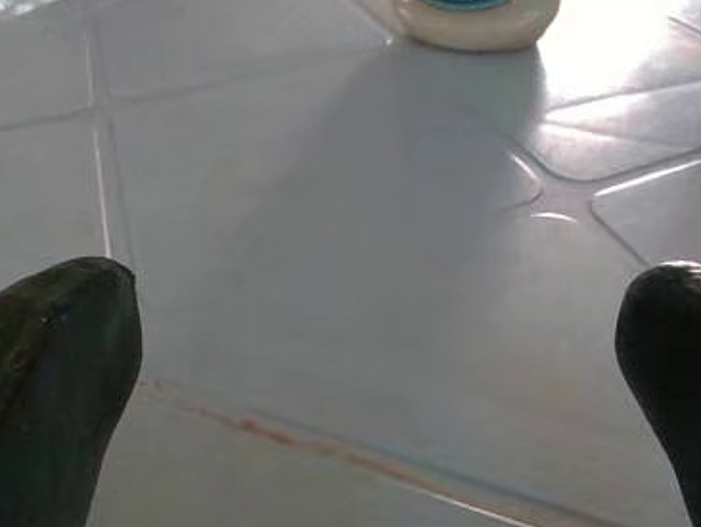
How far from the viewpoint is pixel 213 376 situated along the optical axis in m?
0.14

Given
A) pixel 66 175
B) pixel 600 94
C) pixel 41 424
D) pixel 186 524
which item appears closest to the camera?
pixel 41 424

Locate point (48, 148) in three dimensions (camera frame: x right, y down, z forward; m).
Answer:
(-0.086, -0.033, 0.220)

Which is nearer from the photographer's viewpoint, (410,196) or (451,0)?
(410,196)

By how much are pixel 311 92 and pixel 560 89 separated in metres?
0.08

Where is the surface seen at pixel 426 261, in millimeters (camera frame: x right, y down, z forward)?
(17, 0, 176)

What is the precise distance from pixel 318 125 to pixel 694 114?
117 mm

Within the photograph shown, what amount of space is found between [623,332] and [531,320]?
59 mm

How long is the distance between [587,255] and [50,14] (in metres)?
0.26

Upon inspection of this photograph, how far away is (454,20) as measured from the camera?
0.886 feet

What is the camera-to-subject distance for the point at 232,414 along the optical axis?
137mm

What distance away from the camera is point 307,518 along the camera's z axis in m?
0.12

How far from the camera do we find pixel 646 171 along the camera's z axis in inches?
8.33

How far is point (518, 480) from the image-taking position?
126 millimetres

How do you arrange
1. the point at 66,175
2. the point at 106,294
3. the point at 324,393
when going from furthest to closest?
the point at 66,175 → the point at 324,393 → the point at 106,294

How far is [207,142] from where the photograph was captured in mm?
223

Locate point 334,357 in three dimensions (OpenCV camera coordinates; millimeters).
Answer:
(-3, 18, 149)

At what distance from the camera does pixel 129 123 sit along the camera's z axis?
23.4 cm

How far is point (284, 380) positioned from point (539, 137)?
12.3 cm

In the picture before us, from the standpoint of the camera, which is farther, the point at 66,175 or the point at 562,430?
the point at 66,175

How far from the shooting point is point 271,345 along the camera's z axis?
0.15 m

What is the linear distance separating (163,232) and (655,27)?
22.2 cm

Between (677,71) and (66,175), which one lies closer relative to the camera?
(66,175)
